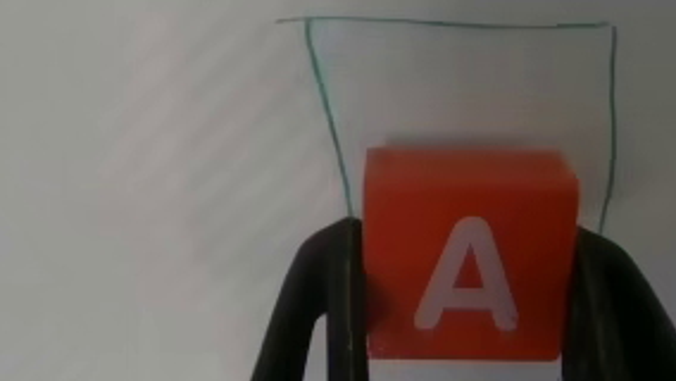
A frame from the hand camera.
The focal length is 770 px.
From the block located at column 467, row 213, how far is the green-drawn square located at column 453, row 29?
=> Estimated: 3.3 cm.
What distance is the block located at column 467, row 213 from the camera at?
=> About 10.5 cm from the camera.
Could you estimate how far the green-drawn square located at column 453, row 29 is from the camera?
=> 12.2 cm or so.
Depth estimate for pixel column 27, row 96, please.
=> Roughly 13.1 cm.
Estimate depth: pixel column 355, row 8.
=> Close to 12.3 cm.
